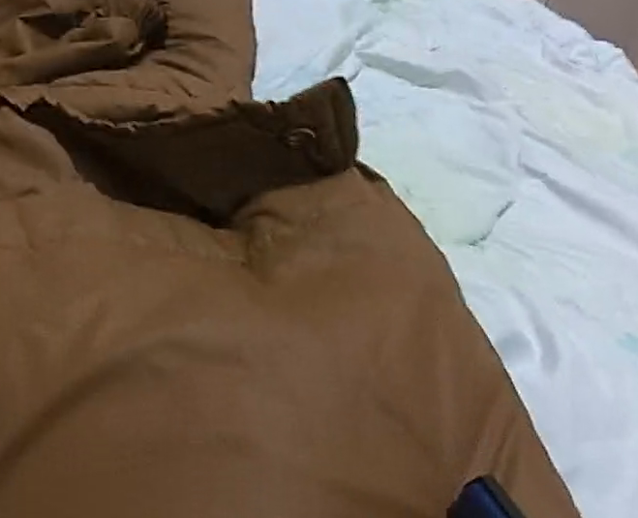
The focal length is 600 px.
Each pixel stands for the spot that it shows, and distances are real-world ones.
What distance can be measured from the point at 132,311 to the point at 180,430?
34mm

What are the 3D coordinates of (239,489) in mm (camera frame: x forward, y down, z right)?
(98, 40, -13)

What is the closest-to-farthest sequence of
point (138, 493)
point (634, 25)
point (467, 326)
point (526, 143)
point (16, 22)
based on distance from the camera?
1. point (138, 493)
2. point (467, 326)
3. point (16, 22)
4. point (526, 143)
5. point (634, 25)

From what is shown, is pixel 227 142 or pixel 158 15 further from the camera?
pixel 158 15

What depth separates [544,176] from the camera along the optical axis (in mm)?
363

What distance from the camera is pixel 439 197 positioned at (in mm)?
328

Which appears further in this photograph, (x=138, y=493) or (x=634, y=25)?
(x=634, y=25)

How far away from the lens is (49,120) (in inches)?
6.89

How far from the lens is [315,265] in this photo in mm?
155

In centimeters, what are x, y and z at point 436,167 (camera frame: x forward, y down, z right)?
(35.5, -5.5, 7.1)

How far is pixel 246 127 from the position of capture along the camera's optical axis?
0.556ft

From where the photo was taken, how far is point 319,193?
17.9cm

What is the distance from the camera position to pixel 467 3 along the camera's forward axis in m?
0.670

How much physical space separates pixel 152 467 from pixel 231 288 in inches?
2.05

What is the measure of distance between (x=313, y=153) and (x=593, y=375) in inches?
5.69

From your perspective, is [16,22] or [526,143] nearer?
[16,22]

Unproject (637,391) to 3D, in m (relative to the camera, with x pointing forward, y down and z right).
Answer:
(0.224, 0.051, 0.136)

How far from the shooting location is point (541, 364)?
0.221m

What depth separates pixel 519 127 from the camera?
42.5 centimetres

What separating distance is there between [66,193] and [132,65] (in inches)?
5.55

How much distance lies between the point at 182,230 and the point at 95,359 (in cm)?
5.7

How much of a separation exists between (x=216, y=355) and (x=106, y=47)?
20.1 centimetres

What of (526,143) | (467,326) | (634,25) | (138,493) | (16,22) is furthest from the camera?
(634,25)
